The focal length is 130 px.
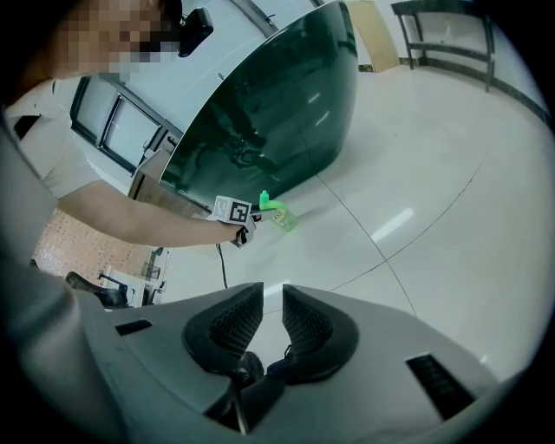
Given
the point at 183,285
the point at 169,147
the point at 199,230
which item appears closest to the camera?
the point at 199,230

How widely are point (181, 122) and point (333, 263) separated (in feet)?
6.694

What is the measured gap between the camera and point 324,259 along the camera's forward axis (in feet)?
1.444

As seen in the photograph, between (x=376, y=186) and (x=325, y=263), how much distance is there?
1.194 feet

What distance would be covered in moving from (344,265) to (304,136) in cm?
48.0

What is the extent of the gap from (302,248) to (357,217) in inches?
9.63

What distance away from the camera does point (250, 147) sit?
42.4 cm

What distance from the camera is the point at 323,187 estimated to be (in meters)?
0.586

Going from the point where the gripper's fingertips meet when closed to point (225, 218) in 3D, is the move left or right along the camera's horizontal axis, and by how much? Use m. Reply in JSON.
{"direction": "left", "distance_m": 0.123}

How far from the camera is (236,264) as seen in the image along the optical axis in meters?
0.683

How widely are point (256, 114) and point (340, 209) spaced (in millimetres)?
449

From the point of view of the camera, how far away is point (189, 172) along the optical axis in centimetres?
43.9

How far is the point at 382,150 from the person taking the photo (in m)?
0.473

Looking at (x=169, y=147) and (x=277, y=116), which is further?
(x=169, y=147)

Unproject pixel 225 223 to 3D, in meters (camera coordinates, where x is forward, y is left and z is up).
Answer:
(0.368, 0.145, -0.007)

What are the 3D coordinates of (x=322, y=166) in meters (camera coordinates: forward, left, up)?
(0.600, -0.230, 0.267)

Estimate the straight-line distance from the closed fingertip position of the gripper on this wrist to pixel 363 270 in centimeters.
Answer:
38.9

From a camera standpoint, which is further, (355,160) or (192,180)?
(355,160)

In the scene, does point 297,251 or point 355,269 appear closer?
point 355,269

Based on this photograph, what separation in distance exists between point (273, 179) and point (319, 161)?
0.761ft

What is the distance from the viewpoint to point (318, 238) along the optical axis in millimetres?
491

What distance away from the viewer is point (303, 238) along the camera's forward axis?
528mm

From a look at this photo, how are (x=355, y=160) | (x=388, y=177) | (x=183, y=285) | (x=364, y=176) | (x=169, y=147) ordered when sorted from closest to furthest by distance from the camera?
(x=388, y=177), (x=364, y=176), (x=355, y=160), (x=183, y=285), (x=169, y=147)

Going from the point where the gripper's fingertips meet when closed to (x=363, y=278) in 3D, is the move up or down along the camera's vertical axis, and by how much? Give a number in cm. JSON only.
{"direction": "down", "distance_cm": 12.6}

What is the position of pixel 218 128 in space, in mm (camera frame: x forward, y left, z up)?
(338, 178, 286)

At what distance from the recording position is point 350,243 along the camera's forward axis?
0.414 meters

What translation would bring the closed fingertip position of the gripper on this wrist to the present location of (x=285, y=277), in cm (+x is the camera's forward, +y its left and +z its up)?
(38.6, -4.7, -17.0)
